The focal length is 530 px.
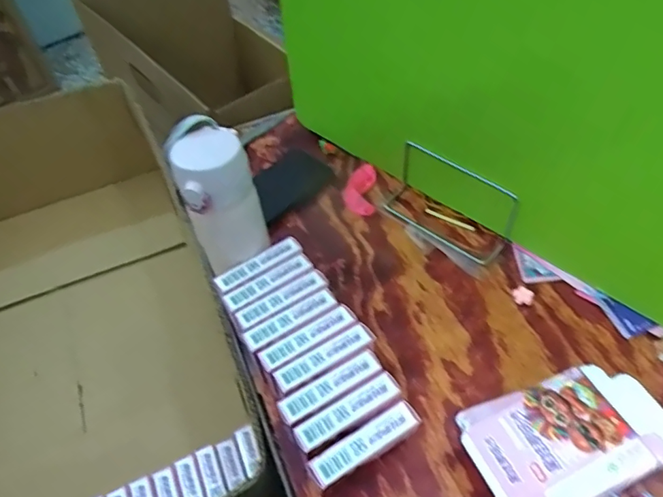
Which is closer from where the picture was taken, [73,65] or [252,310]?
[252,310]

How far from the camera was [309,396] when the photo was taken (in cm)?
44.1

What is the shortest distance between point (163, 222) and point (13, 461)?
15.94 inches

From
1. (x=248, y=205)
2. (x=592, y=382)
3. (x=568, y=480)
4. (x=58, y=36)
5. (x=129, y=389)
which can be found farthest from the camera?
(x=58, y=36)

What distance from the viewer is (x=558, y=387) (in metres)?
0.44

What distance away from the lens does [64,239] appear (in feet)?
3.29

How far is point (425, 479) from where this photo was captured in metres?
0.46

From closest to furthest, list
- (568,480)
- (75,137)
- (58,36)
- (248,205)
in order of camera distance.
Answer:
(568,480) < (248,205) < (75,137) < (58,36)

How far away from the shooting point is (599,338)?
0.53 meters

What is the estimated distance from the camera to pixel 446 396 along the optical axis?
496 mm

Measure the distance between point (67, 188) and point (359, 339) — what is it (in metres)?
0.88

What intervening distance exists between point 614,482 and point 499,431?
8.6 centimetres

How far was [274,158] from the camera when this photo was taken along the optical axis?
73.1 centimetres

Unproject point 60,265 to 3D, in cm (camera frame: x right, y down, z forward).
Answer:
(-44.5, 2.8, 86.3)

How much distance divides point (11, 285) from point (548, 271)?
807mm

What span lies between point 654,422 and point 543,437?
85 mm

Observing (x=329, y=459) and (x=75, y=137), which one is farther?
(x=75, y=137)

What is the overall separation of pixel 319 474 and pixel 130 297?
601 millimetres

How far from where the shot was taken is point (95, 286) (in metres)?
0.88

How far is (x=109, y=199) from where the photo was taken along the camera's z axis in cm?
98.0

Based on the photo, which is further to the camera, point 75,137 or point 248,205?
point 75,137

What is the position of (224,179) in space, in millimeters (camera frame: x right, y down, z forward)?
(-95, -61, 468)

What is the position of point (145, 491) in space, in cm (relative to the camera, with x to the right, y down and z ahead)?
(-20.5, 26.8, 58.0)
